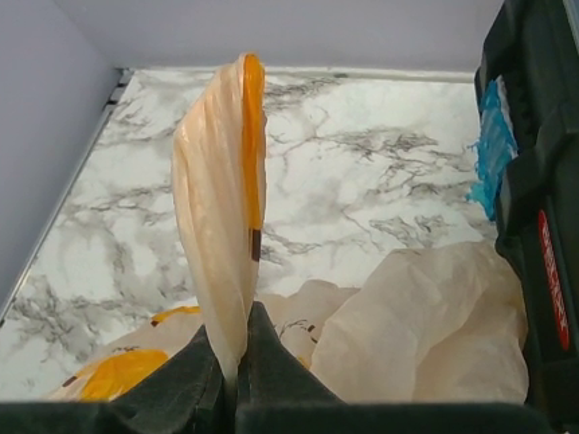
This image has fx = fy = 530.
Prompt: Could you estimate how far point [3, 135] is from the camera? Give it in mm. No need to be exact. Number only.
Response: 643

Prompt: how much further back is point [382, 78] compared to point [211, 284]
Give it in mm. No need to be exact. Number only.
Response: 483

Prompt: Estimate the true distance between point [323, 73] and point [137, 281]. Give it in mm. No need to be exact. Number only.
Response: 312

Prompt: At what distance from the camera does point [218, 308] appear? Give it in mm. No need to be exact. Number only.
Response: 93

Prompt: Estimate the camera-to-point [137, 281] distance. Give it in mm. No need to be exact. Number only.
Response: 566

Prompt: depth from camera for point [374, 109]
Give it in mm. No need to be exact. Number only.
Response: 559

